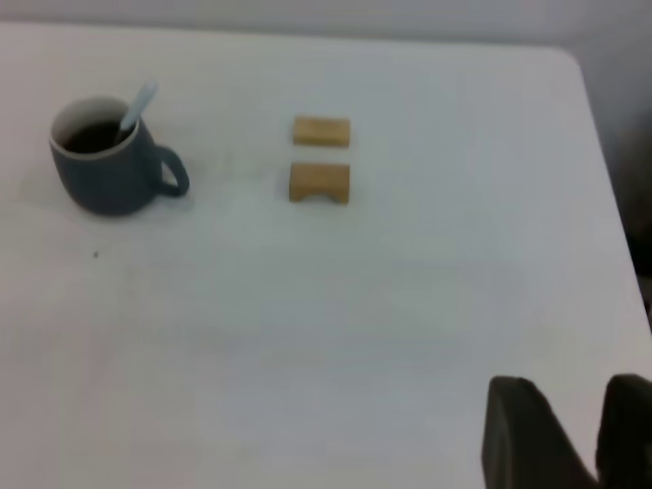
- distance the spot at pixel <464, 202> to the cup near <101, 163>: 36.2 centimeters
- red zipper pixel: Not in the image
